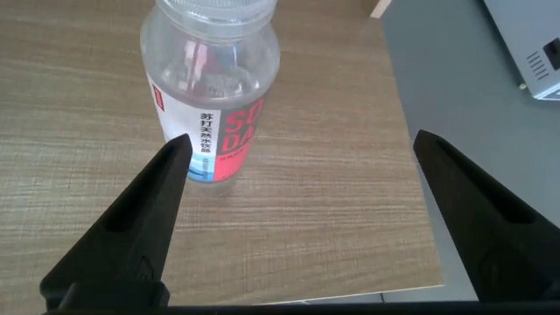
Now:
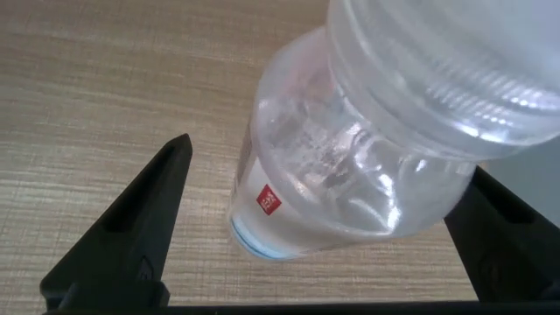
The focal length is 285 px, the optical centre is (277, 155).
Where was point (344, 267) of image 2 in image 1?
[275, 198]
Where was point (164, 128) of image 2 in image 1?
[122, 94]
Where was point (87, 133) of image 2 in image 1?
[55, 100]
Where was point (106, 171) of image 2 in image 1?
[73, 130]
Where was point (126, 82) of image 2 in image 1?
[87, 58]
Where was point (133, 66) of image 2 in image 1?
[92, 44]
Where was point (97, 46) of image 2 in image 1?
[59, 28]
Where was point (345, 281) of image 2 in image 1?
[276, 208]
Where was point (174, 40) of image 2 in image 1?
[128, 22]
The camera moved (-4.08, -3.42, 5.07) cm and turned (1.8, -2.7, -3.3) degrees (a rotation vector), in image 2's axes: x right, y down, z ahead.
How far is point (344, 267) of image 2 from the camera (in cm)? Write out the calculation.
In image 1: (275, 198)
Lens distortion: small
Corrected for the turn = (275, 198) rotated by (-1.8, 2.7, 3.3) degrees = (286, 207)
Shift in y = 207 − 267 = -60 px
Pixels from centre = 207 − 155 = 52 px
Depth = (focal length × move down − pixels from centre × move ahead) / shift = (285 × (-3.42) − 52 × 5.07) / (-60) = (-974.7 − 263.64) / (-60) = -1238.34 / (-60) = 20.6 cm
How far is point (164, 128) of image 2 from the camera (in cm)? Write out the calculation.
In image 1: (122, 94)
Lens distortion: small
Corrected for the turn = (122, 94) rotated by (-1.8, 2.7, 3.3) degrees = (143, 96)
Shift in y = 96 − 128 = -32 px
Pixels from centre = 96 − 155 = -59 px
Depth = (focal length × move down − pixels from centre × move ahead) / shift = (285 × (-3.42) − (-59) × 5.07) / (-32) = (-974.7 − (-299.13)) / (-32) = -675.57 / (-32) = 21.1 cm
